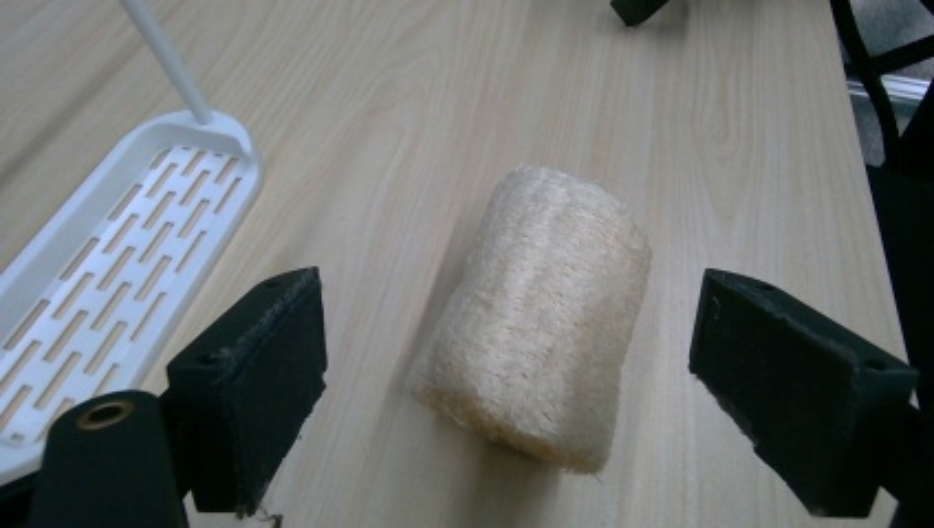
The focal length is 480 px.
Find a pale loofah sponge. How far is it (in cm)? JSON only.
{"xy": [520, 359], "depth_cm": 12.4}
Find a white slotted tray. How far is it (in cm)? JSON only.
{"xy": [98, 282], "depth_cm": 19.9}
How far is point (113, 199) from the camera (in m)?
0.218
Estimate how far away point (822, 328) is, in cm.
7.1
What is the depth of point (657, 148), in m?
0.243
